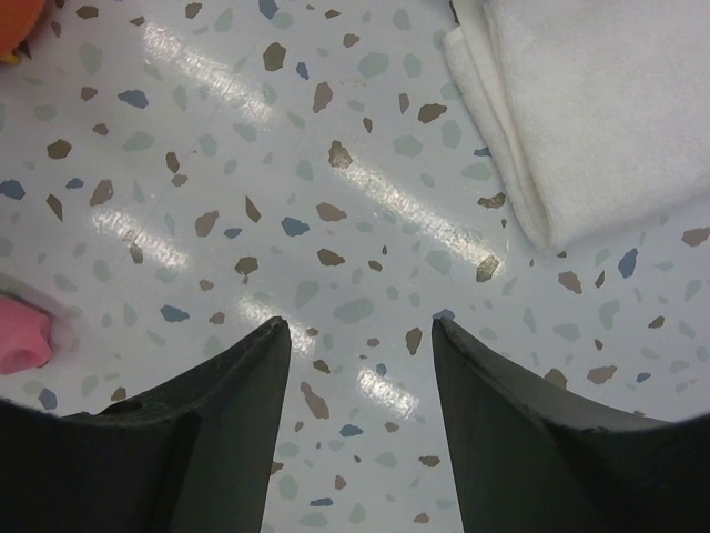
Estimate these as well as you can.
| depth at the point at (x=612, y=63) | 0.267 m |
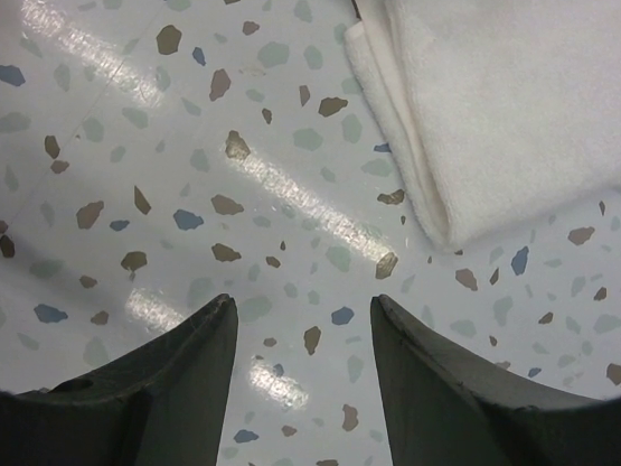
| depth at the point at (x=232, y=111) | 0.286 m |
